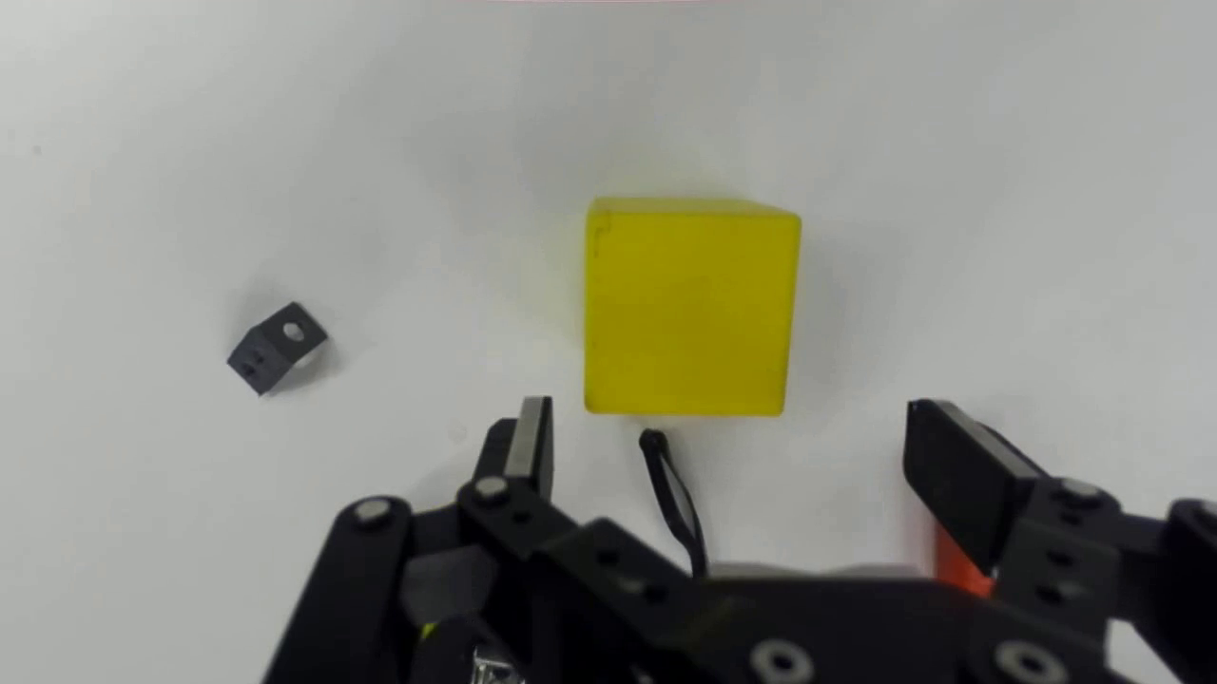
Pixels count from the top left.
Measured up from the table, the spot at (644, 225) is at 5 cm.
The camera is 20 cm above the table.
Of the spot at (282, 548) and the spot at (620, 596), the spot at (620, 596) is higher.
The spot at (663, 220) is 5 cm above the table.
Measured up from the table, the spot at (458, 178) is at 0 cm.
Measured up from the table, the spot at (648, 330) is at 5 cm.
